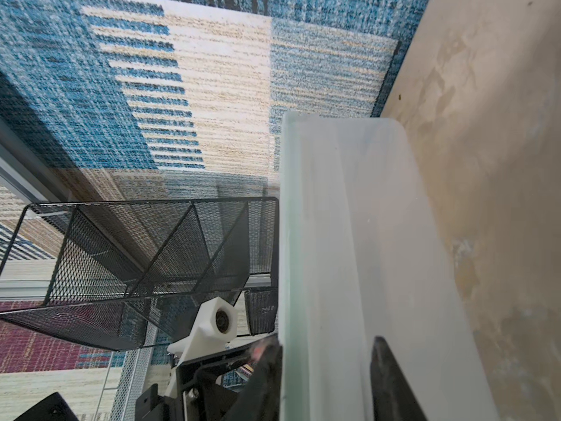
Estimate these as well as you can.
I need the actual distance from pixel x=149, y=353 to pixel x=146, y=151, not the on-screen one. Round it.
19 in.
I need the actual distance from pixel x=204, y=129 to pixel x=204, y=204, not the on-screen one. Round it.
4 in.
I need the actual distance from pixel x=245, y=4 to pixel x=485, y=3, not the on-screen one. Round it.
7 in.
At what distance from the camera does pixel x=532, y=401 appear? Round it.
4 in.
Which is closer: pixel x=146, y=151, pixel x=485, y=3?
Pixel x=485, y=3.
